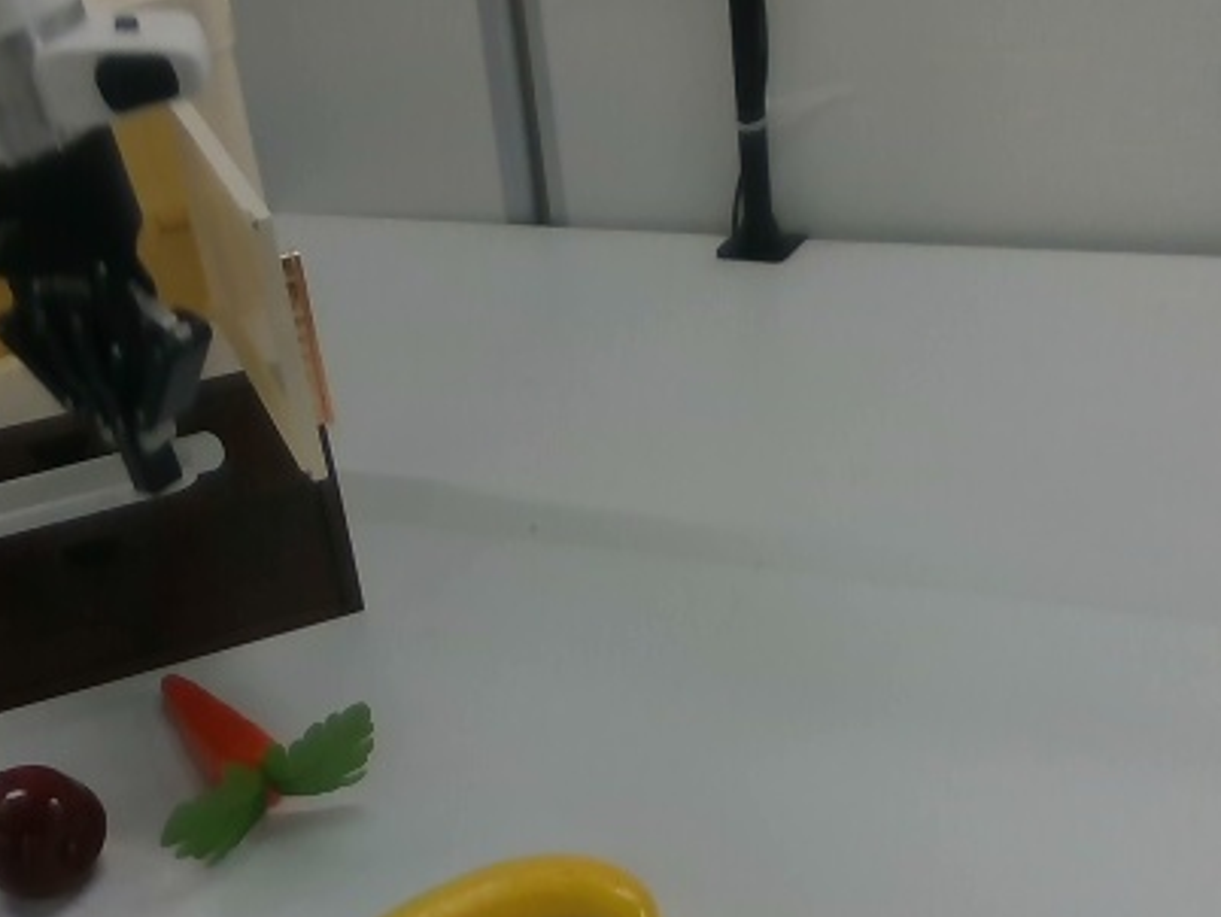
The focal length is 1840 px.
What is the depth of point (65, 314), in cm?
83.6
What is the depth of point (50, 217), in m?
0.78
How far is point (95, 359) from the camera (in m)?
0.83
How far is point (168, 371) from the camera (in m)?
0.81
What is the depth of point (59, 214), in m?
0.78
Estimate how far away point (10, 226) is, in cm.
78.1
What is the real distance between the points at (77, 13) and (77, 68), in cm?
2.8
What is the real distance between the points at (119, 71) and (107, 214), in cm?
6.4
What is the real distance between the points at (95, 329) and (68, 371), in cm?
3.9
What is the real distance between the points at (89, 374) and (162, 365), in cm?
5.8
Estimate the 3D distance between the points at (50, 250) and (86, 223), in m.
0.02
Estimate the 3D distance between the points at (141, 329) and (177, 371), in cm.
2.9
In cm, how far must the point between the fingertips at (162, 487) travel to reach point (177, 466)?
1.9
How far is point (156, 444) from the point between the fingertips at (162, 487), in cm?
3.2
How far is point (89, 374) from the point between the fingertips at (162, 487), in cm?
6.9
